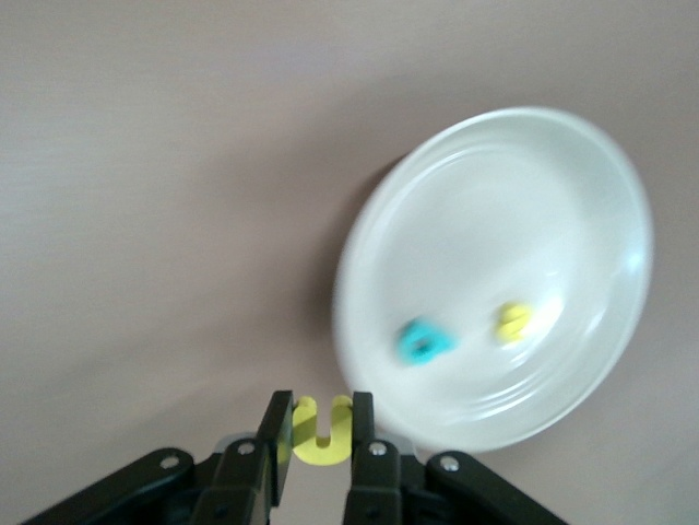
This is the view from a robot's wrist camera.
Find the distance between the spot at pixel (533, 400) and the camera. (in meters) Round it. 0.28m
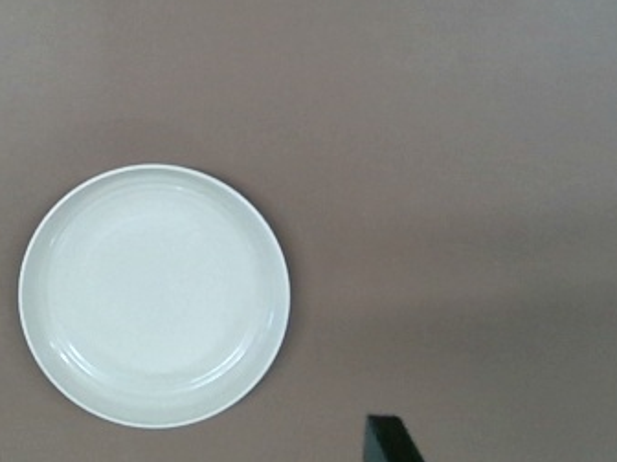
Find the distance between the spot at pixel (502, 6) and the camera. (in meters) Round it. 0.53m
